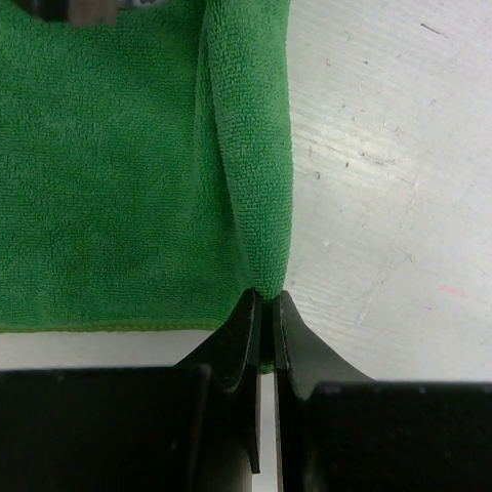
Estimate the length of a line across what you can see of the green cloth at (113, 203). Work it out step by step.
Actual span ≈ 11.6 cm
Edge pixels: (113, 28), (113, 329)
Span in pixels = 329 - 28 = 301 px
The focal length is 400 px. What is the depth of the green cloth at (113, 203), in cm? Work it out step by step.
Distance from the camera = focal length · actual span / span in pixels = 400 · 11.6 / 301 = 15.4 cm
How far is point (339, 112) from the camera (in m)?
0.17
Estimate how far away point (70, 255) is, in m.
0.16
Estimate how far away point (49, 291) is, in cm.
15.8
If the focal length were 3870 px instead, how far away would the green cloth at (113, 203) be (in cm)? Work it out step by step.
Distance from the camera = focal length · actual span / span in pixels = 3870 · 11.6 / 301 = 149.1 cm
